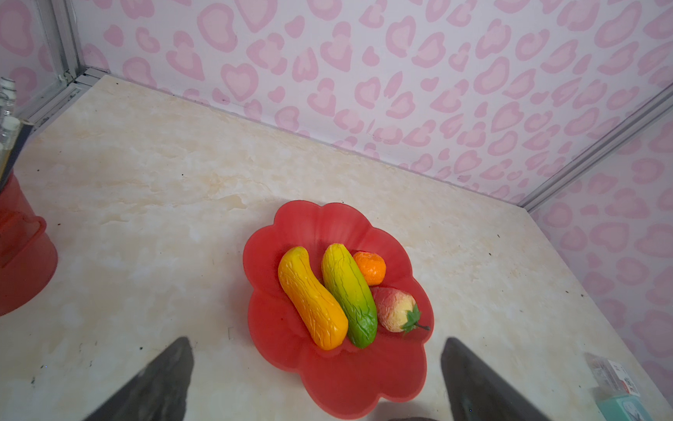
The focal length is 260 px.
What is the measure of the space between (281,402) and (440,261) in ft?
1.210

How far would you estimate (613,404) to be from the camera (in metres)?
0.452

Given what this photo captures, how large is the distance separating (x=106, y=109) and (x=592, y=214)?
1.122 meters

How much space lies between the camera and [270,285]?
310 millimetres

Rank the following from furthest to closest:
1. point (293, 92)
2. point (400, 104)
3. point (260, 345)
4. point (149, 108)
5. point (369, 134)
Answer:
1. point (369, 134)
2. point (400, 104)
3. point (293, 92)
4. point (149, 108)
5. point (260, 345)

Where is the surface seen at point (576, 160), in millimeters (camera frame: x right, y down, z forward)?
(658, -131, 773)

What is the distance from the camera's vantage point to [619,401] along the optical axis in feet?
1.482

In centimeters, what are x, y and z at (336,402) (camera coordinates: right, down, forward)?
(-0.1, 16.8, 24.9)

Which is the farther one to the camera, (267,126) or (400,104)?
(400,104)

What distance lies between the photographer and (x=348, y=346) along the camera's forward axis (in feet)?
1.084

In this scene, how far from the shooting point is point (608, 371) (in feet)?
1.638

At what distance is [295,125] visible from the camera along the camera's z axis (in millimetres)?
593

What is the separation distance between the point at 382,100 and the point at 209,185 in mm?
404

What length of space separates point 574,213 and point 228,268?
926 mm

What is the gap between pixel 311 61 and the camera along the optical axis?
19.90 inches

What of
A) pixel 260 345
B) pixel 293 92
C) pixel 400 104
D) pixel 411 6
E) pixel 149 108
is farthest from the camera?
pixel 400 104

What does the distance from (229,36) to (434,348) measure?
59.0 centimetres

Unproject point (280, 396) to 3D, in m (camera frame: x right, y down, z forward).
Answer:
(-0.059, 0.180, 0.270)

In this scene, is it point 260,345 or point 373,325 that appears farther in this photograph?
point 373,325

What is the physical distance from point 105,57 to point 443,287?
0.735m

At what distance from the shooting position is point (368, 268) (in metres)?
0.372

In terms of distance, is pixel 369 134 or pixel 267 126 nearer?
pixel 267 126

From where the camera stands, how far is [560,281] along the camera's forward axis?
66.6cm
